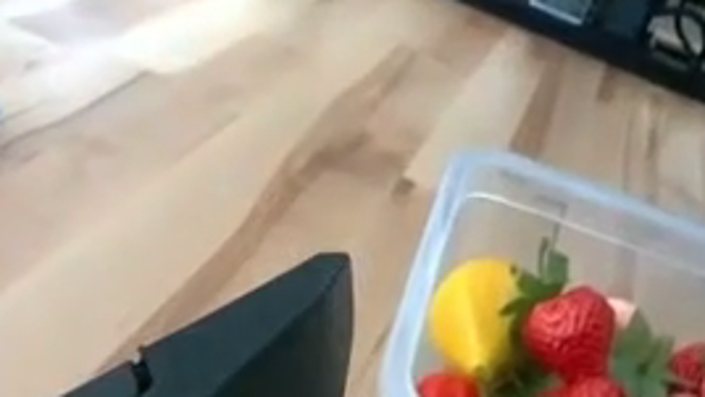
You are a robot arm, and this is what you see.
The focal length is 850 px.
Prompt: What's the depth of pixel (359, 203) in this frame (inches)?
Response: about 17.1 inches

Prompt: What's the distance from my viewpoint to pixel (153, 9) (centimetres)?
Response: about 56.2 centimetres

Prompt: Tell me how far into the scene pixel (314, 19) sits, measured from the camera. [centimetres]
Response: about 62.6 centimetres

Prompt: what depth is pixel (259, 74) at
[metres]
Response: about 0.525 metres

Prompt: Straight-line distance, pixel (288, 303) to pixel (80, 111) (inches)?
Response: about 14.5 inches

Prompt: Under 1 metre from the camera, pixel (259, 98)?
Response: yes

